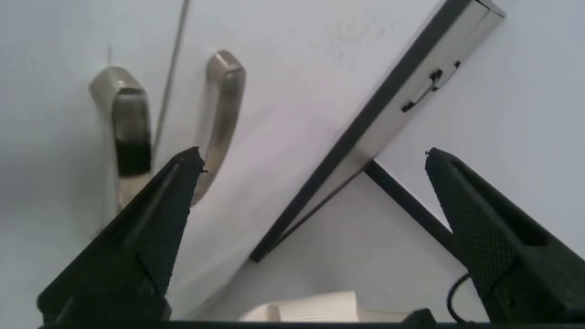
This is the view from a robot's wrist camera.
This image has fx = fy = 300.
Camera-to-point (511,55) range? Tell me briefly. The camera is separated from point (511,55) by 75.6 cm.
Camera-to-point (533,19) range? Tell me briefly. The camera is separated from point (533,19) by 70.7 cm.
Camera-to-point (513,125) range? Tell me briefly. The camera is separated from point (513,125) by 81.8 cm.
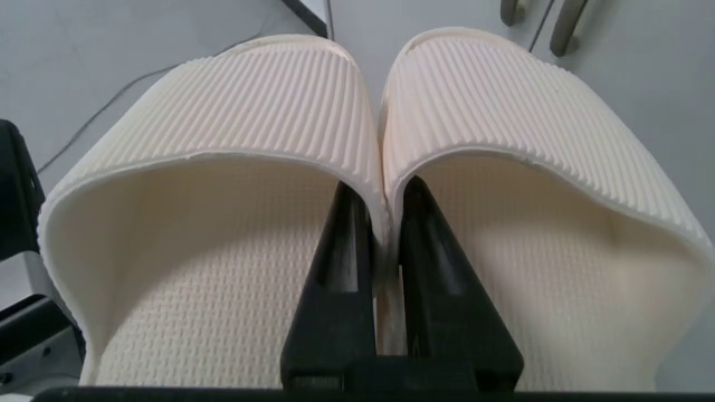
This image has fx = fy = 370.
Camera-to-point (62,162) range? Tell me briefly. The camera is separated from point (62,162) by 93.5 cm.
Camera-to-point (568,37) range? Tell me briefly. The camera is separated from point (568,37) by 35.5 cm.
